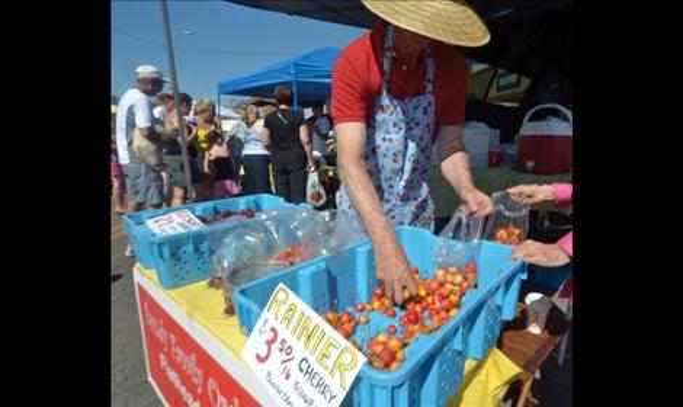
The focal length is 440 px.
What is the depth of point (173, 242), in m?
1.638
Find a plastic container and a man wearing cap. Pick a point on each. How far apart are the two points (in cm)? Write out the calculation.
Plastic container: pixel (188, 244), depth ~ 167.7 cm
Man wearing cap: pixel (125, 130), depth ~ 339.0 cm
Gap in the image plane ~ 129.5 cm
Depth gap = 339.0 - 167.7 = 171.3 cm
Distance = sqrt(gap in the image plane**2 + depth gap**2) = sqrt(129.5**2 + 171.3**2) = 214.7 cm
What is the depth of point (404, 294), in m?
1.440
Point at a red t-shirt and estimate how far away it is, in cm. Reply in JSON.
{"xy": [401, 82], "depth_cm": 165.8}
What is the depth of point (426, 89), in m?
1.709
